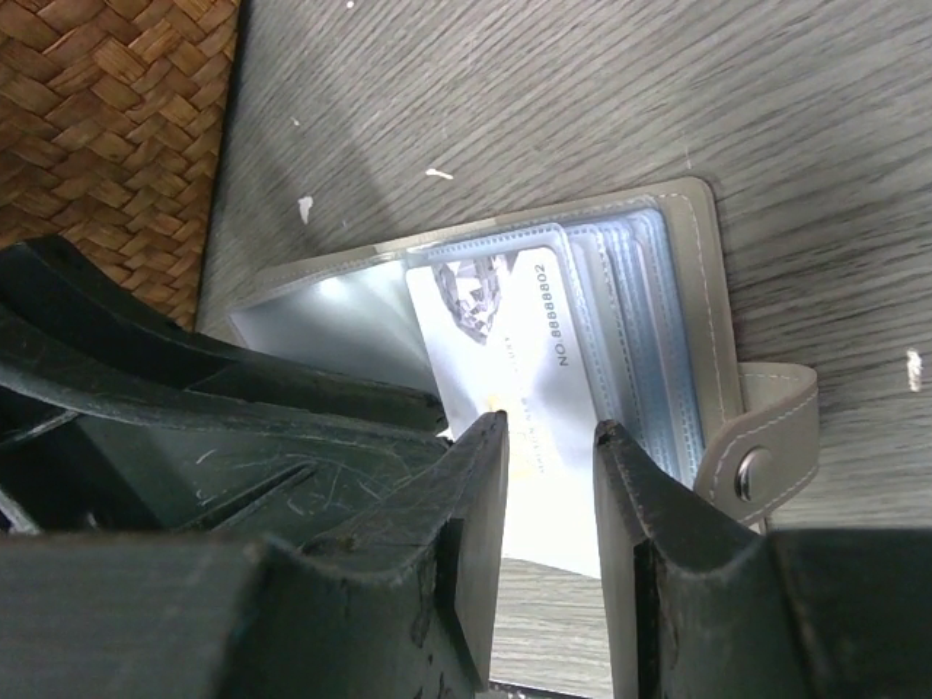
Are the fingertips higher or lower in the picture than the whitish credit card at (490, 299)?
Lower.
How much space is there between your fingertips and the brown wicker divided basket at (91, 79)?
Approximately 15.6cm.
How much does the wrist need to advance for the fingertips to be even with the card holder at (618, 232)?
Approximately 2.3cm.
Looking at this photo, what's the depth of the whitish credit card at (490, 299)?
Approximately 15.4cm.
